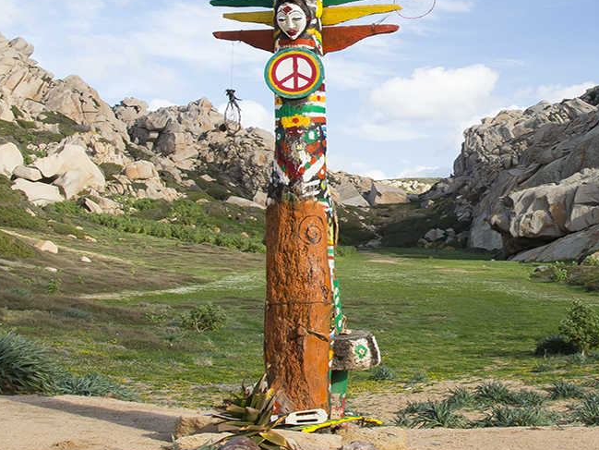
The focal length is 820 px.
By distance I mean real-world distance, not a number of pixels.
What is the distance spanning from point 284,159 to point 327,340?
6.23 ft

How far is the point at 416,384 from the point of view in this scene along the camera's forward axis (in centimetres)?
1456

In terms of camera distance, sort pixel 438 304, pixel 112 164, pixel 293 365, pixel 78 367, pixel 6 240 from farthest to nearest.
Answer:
1. pixel 112 164
2. pixel 6 240
3. pixel 438 304
4. pixel 78 367
5. pixel 293 365

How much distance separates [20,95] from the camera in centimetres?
7872

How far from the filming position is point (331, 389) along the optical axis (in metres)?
8.85

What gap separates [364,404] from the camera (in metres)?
13.1

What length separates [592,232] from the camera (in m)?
45.5

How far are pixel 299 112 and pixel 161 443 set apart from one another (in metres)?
3.55

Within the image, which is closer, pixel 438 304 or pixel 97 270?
pixel 438 304

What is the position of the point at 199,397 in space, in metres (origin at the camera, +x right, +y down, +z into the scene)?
(-1.31, 2.49, 13.24)

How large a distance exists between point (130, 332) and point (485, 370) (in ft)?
29.5

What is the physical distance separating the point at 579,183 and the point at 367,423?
144ft

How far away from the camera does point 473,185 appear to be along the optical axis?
76076 millimetres

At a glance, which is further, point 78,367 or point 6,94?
point 6,94

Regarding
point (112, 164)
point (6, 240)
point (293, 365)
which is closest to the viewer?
point (293, 365)

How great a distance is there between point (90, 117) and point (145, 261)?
39.9 m

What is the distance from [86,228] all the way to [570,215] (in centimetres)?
2747

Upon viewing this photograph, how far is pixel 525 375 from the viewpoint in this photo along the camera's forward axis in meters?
14.8

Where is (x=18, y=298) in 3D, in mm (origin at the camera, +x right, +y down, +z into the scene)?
(-7010, 1795, 24555)

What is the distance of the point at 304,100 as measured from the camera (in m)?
8.73

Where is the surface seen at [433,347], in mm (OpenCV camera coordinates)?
(3232, 2897, 19672)

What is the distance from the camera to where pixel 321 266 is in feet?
28.4

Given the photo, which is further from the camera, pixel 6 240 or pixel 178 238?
pixel 178 238
